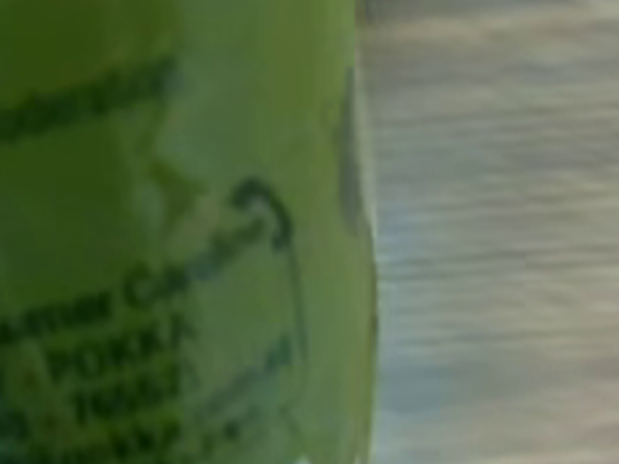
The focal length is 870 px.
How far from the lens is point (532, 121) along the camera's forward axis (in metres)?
0.11

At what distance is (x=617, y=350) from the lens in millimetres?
133

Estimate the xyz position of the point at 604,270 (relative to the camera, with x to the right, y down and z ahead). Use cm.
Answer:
(3.8, 0.5, 12.3)

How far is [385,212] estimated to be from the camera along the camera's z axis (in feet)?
0.36

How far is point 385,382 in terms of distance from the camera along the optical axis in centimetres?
12.9

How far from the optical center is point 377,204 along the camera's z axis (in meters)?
0.11

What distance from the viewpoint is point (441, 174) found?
0.357 ft

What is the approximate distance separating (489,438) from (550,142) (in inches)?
2.09

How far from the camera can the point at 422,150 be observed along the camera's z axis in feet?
0.35

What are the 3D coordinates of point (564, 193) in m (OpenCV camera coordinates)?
(0.031, -0.005, 0.114)

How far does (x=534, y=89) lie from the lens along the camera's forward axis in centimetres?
10.4

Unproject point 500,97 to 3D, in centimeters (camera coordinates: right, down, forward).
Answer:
(2.2, -1.6, 10.3)

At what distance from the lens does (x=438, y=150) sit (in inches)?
4.19
